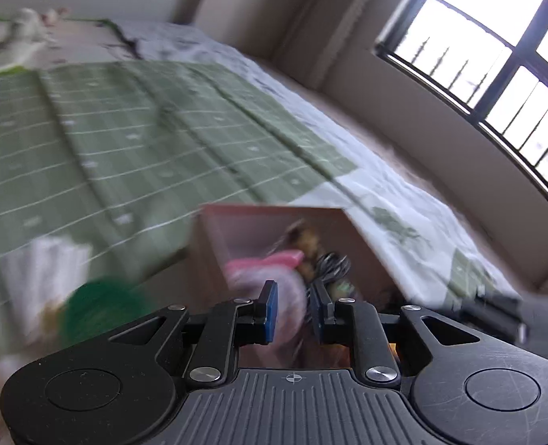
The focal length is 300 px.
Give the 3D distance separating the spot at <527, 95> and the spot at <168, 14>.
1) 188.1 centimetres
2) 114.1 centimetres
1
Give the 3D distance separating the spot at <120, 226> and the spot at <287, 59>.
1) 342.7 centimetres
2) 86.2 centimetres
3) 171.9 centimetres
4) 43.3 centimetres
3
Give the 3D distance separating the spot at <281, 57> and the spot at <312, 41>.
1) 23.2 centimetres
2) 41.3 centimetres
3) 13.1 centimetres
1
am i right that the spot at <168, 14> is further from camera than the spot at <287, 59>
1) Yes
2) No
2
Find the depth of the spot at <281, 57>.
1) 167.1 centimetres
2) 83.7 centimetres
1
